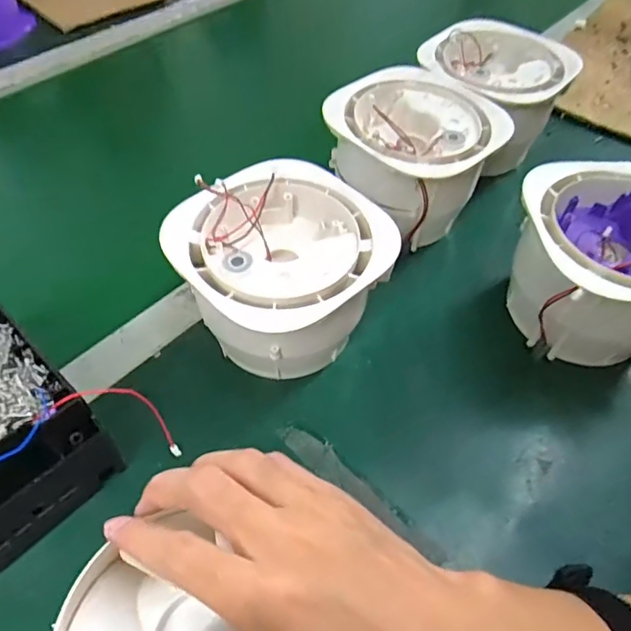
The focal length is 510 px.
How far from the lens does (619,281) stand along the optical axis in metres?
0.325

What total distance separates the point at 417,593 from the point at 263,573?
6.2cm

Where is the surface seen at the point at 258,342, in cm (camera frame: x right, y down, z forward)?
(-3.8, 1.8, 33.9)

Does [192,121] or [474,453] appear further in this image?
[192,121]

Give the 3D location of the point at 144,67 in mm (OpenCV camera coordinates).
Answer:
(-349, -504, 1039)

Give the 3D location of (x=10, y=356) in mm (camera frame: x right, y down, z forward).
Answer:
(-192, 26, 321)

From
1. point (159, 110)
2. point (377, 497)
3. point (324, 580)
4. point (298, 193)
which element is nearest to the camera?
point (324, 580)

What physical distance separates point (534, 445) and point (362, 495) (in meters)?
0.130

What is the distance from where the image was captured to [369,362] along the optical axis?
405 mm

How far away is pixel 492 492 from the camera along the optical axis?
340 millimetres

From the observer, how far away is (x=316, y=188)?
1.255 feet

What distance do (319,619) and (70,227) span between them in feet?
3.835

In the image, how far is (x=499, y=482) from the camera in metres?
0.344

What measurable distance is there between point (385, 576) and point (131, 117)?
1.119m

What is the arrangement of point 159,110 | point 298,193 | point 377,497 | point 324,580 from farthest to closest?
point 159,110
point 298,193
point 377,497
point 324,580

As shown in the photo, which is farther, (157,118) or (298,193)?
(157,118)

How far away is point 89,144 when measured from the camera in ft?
3.632

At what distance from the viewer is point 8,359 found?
321 millimetres

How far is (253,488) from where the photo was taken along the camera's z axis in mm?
213

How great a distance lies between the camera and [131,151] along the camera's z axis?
1125 mm

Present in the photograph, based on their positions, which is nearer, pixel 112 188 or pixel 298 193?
pixel 298 193

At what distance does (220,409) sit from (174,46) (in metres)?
0.911

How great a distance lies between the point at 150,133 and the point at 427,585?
1.111 m
